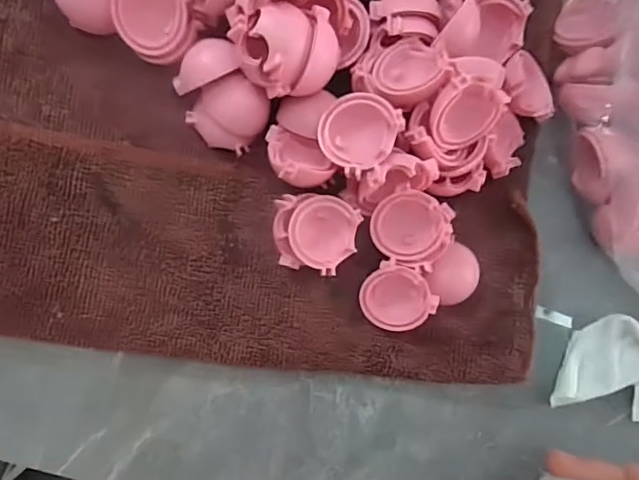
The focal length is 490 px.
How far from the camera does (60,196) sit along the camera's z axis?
196 millimetres

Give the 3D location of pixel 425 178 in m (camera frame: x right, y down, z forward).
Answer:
(0.042, -0.024, 0.203)

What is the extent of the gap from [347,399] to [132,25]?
0.18m

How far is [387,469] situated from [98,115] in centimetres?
20.6

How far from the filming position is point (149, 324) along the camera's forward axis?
0.652 ft

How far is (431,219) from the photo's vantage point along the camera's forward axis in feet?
0.69

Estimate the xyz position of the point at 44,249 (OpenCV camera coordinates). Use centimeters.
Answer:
(-11.4, 0.4, 19.4)

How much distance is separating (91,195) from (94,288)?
3.9 cm

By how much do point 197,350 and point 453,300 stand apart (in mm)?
117

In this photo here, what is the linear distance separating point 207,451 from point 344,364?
7.3 cm

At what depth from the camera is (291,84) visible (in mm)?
191

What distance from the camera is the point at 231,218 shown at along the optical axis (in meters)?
0.21

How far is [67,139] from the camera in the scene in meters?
0.20

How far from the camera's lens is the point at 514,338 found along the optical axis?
0.733 ft

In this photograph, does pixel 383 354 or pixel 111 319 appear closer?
pixel 111 319

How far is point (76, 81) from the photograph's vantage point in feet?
0.67

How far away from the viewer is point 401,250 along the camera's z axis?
0.694ft

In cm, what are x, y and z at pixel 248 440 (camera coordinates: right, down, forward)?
(-3.2, 9.1, 21.3)

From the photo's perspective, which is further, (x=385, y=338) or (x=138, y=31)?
(x=385, y=338)

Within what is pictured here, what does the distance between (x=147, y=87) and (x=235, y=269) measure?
8.7cm
